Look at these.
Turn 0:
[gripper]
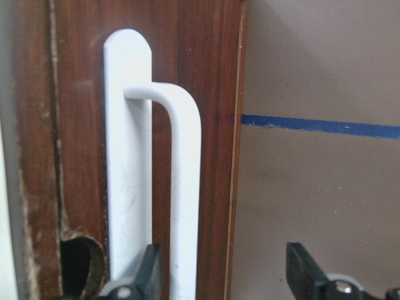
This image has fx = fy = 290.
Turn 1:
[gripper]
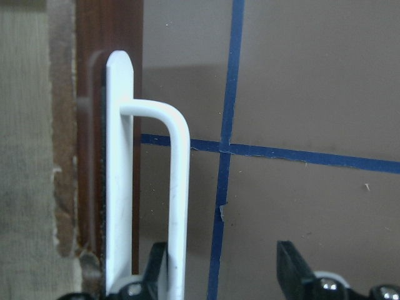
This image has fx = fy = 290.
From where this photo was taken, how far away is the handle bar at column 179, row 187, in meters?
0.135 metres.
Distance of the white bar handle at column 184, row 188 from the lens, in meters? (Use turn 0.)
0.119 metres.
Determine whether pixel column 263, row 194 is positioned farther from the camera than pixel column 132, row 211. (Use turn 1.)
Yes.
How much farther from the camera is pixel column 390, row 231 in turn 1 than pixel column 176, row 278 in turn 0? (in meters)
0.115 metres.
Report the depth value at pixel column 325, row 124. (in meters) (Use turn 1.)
0.243 metres.
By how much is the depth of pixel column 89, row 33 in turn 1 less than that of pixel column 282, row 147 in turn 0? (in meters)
0.145 metres.
